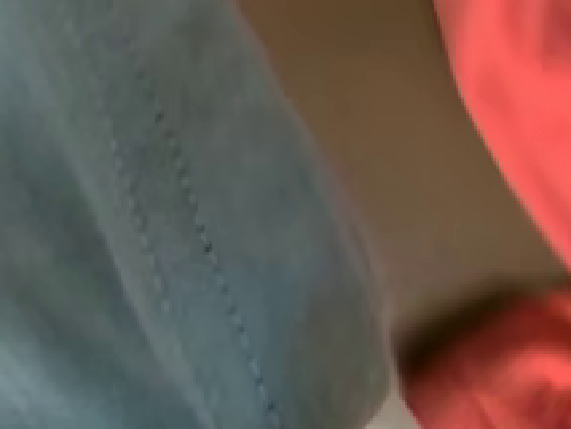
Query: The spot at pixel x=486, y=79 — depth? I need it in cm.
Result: 25.4
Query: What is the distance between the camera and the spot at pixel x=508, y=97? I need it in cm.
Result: 25.7
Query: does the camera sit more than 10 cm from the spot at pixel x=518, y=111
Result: yes
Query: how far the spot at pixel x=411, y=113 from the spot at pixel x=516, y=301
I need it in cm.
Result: 7.0
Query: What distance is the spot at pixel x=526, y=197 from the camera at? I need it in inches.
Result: 10.6
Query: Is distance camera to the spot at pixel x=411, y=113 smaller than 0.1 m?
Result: no
